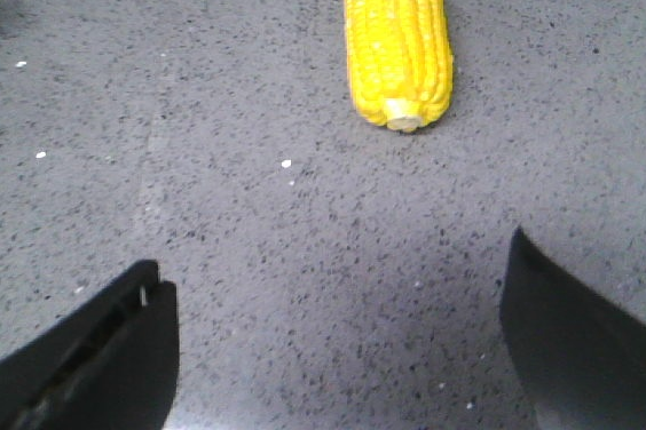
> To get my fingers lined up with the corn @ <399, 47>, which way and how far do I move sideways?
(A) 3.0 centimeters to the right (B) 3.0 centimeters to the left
(A) 3.0 centimeters to the right
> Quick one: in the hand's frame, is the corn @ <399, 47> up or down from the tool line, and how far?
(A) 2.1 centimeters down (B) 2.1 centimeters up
(B) 2.1 centimeters up
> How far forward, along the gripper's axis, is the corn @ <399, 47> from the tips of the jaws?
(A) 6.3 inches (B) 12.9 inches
(A) 6.3 inches
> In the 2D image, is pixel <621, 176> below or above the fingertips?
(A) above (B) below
(A) above
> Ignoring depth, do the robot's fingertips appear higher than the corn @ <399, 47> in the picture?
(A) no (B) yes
(A) no
